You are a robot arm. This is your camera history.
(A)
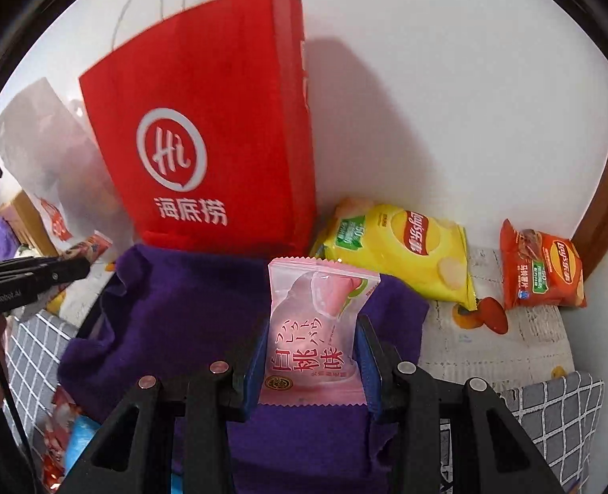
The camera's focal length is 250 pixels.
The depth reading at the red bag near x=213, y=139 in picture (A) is 6.5 inches.
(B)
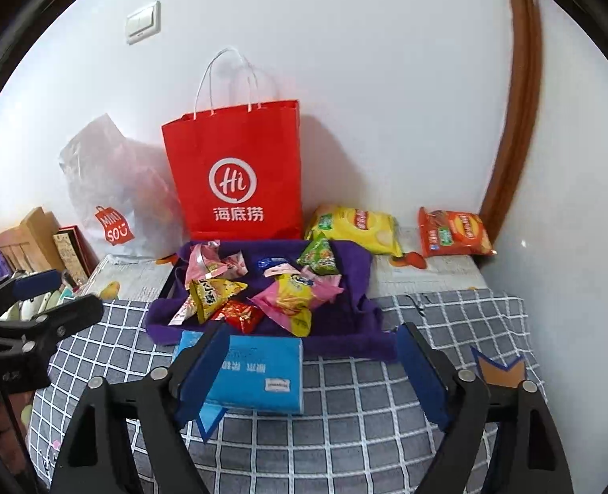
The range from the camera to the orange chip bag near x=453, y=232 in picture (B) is 18.3 inches.
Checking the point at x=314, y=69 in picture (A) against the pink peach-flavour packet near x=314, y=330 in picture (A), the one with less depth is the pink peach-flavour packet near x=314, y=330 in picture (A).
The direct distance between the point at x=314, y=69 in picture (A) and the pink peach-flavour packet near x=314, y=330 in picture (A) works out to 9.7 inches.
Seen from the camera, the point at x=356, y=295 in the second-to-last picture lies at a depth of 4.1 inches.
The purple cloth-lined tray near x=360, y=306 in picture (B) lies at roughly 12.9 inches from the camera.
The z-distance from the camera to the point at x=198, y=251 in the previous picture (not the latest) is 10.3 inches.
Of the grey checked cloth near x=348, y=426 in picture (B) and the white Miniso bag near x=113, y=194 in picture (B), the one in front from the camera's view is the grey checked cloth.
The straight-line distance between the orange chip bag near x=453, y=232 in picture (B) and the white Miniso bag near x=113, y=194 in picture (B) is 27.0 inches.
